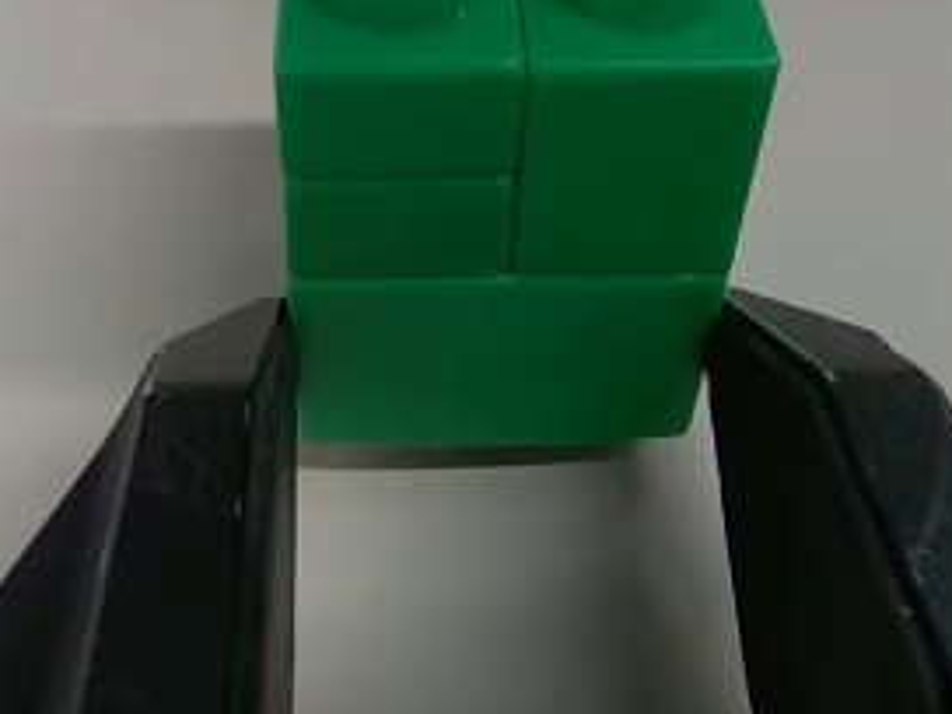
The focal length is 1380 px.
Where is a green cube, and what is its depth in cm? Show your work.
Pixel: (652, 61)
Endpoints: (526, 30), (767, 22)
Span in pixels = sqrt((767 - 526)**2 + (30 - 22)**2) = 241 px
True span ~ 1.6 cm
Distance from the camera = focal length * true span / span in pixels = 1380 * 1.6 / 241 = 9.2 cm
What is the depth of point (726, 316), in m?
0.103
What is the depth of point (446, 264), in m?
0.100
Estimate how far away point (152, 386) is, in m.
0.089
